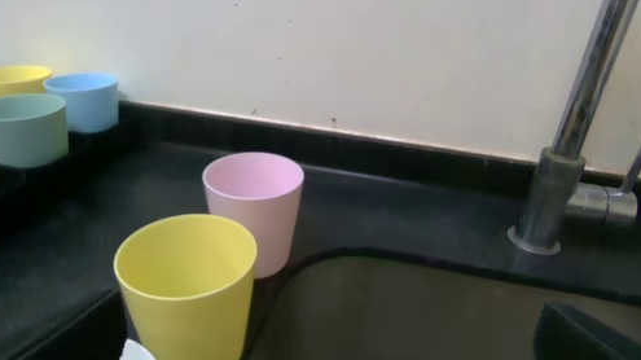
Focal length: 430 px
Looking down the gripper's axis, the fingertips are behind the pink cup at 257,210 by 17.7 centimetres.
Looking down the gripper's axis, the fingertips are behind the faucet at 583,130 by 26.2 centimetres.
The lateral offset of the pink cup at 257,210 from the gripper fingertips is 5.8 centimetres to the left.
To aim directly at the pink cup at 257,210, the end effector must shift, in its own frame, down.
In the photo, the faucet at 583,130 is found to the right of the gripper.
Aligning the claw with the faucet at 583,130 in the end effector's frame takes 20.5 centimetres to the right and 6.4 centimetres down.
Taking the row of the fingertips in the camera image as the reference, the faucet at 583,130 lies above it.
